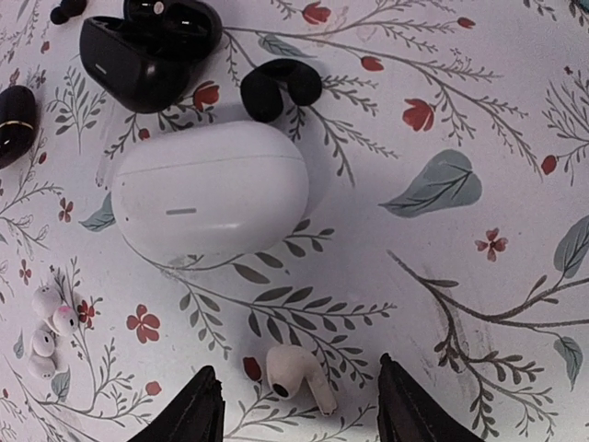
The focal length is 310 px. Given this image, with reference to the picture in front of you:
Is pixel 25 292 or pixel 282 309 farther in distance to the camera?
pixel 25 292

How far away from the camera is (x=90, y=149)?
12.0 cm

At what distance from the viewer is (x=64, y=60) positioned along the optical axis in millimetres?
130

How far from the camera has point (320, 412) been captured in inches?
3.84

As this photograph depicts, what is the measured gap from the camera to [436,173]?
0.094 metres

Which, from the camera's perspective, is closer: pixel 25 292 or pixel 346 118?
pixel 346 118

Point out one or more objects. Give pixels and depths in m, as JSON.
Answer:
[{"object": "black earhook", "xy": [261, 95], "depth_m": 0.095}, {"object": "closed white case", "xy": [210, 188], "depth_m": 0.083}]

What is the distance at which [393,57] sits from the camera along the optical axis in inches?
3.82

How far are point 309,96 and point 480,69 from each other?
0.064 meters

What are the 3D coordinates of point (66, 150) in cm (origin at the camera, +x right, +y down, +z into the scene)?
(-11.3, -3.4, 12.4)

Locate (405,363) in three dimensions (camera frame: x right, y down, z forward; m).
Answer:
(0.037, 0.048, 0.093)

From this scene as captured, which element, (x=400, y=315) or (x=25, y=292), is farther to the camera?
(x=25, y=292)

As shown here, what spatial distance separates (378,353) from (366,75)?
0.093 meters

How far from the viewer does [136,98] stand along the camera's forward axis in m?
0.095

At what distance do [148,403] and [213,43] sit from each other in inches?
5.82

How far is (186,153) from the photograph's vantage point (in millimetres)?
85

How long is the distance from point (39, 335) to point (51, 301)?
2.8cm

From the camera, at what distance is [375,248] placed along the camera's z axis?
0.097m
